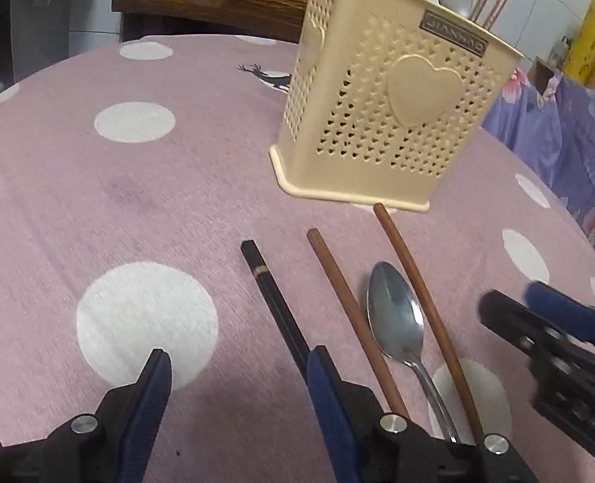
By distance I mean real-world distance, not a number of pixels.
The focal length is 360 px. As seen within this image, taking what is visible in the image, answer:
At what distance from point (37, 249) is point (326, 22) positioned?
0.20m

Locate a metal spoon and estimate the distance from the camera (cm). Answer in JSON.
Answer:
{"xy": [396, 314], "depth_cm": 18.4}

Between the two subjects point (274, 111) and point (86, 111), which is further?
point (274, 111)

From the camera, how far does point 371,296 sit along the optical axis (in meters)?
0.19

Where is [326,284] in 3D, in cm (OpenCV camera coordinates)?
(1.7, 2.4, 20.4)

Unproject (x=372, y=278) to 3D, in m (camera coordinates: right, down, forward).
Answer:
(0.041, 0.020, 0.193)

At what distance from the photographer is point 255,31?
2.309 feet

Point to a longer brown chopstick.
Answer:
(422,293)

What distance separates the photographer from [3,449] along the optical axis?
5.2cm

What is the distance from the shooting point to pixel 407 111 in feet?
0.70

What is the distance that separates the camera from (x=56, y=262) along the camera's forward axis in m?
0.16

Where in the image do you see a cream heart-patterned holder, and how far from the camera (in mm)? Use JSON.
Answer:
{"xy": [391, 105], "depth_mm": 208}

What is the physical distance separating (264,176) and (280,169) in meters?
0.01

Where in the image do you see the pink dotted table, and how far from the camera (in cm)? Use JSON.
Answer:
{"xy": [63, 198], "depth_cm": 18.7}

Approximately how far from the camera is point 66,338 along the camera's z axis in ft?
0.44

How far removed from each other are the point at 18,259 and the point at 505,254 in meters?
0.37

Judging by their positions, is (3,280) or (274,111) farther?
(274,111)

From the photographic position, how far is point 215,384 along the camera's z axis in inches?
5.69

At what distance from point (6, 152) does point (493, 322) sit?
0.33 meters

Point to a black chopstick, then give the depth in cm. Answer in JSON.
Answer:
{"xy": [274, 298], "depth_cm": 18.1}

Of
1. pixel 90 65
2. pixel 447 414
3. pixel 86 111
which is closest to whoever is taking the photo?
pixel 447 414

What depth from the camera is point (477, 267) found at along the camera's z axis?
0.27 meters
